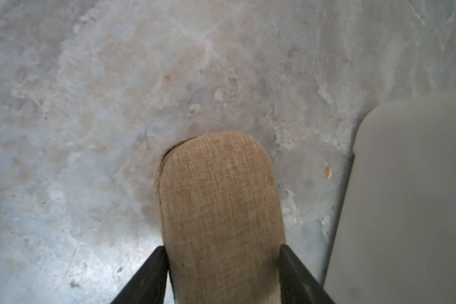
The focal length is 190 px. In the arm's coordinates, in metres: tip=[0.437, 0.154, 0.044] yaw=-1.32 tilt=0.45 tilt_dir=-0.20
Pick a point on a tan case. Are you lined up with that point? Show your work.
Tan case: pixel (220, 201)
Where the gripper would land: (220, 254)
Error right in the image ≈ -0.002 m
Error up in the image ≈ 0.027 m
Image right, in the arm's axes = (cos(yaw), sin(yaw)) = (cos(-1.32), sin(-1.32)) = (0.248, -0.969)
Image up, in the arm's axes = (-sin(yaw), cos(yaw)) = (0.969, 0.248)
Move = error right × image right + error up × image up = -0.002 × (0.248, -0.969) + 0.027 × (0.969, 0.248) = (0.026, 0.009) m
Goal = tip + move = (0.437, 0.154) + (0.026, 0.009) = (0.463, 0.163) m
Length of the move = √(0.026² + 0.009²) = 0.028 m
Lined up (within 0.02 m)? 0.028 ≥ 0.02, so no
